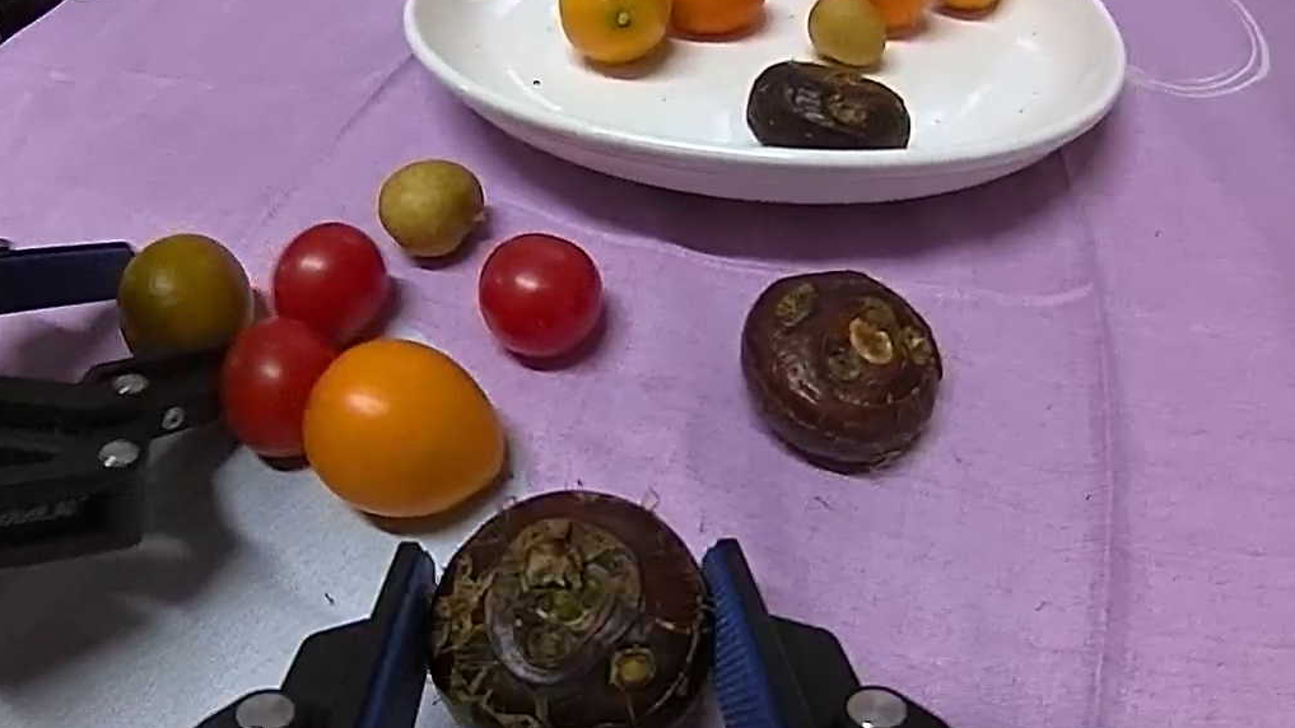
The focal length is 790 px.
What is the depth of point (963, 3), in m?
0.26
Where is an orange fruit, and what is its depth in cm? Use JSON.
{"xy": [404, 433], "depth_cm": 14.1}
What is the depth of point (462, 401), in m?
0.15
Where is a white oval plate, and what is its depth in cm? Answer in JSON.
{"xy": [998, 88], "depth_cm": 22.7}
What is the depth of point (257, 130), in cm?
27.1
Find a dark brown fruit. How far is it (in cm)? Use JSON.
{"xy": [567, 623], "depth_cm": 10.2}
